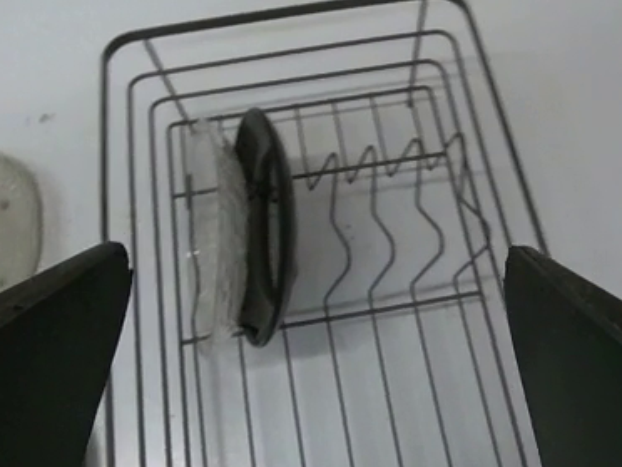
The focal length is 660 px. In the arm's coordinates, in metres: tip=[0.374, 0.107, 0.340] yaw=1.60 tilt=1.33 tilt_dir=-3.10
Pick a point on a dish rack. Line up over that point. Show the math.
Dish rack: pixel (360, 447)
Where the gripper would land: (361, 419)
Offset right in the picture ≈ -0.001 m
Offset up in the picture ≈ -0.018 m
Picture right, in the arm's axes = (cos(yaw), sin(yaw)) = (cos(1.60), sin(1.60)) = (-0.029, 1.000)
Picture up, in the arm's axes = (-sin(yaw), cos(yaw)) = (-1.000, -0.029)
Move = offset right × picture right + offset up × picture up = -0.001 × (-0.029, 1.000) + (-0.018) × (-1.000, -0.029) = (0.018, 0.000) m
New position = tip + move = (0.374, 0.107) + (0.018, 0.000) = (0.392, 0.107) m
Length of the move = √(0.018² + 0.000²) = 0.018 m
Lined up already (within 0.02 m)? 0.018 < 0.02, so yes
